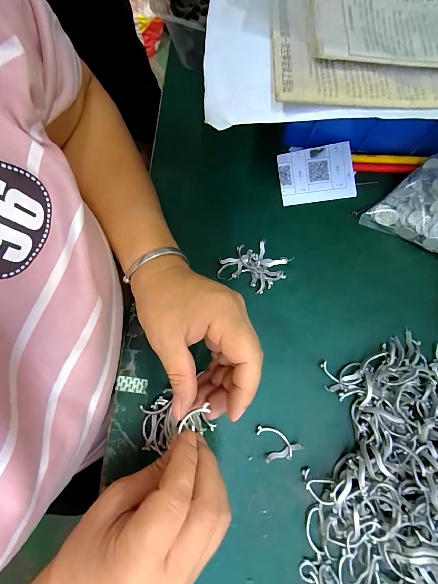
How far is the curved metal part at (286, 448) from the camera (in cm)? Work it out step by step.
Opposite edges: (256, 427), (302, 448)
True size ≈ 4.3 cm
Size in pixels = √((302 - 256)² + (448 - 427)²) = 51 px
Focal length ≈ 270 px
Distance from the camera = focal length × true size / size in pixels = 270 × 4.3 / 51 = 22.8 cm
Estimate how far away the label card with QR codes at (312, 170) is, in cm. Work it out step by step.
Opposite edges: (278, 179), (353, 169)
True size ≈ 7.7 cm
Size in pixels = √((353 - 278)² + (179 - 169)²) = 76 px
Distance from the camera = focal length × true size / size in pixels = 270 × 7.7 / 76 = 27.4 cm
